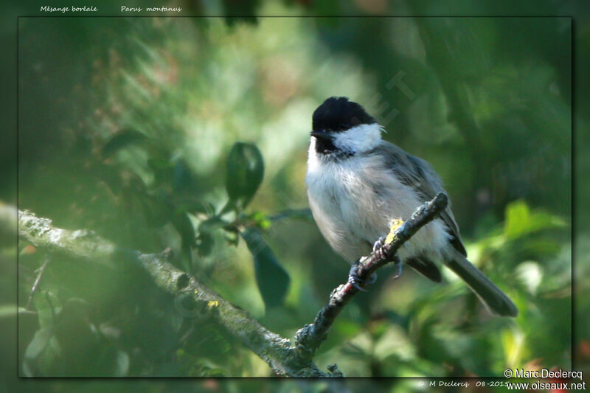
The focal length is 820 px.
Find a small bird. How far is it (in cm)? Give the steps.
Location: (380, 198)
Endpoints: (313, 116), (497, 315)
Size in the image = sqrt((497 - 313)^2 + (315 - 116)^2) = 271 px
True size ≈ 10.8 cm
Distance = focal length * true size / size in the image = 820 * 10.8 / 271 = 32.7 cm
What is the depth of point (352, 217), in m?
0.316
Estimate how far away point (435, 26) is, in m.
0.267
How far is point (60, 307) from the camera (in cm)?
26.6
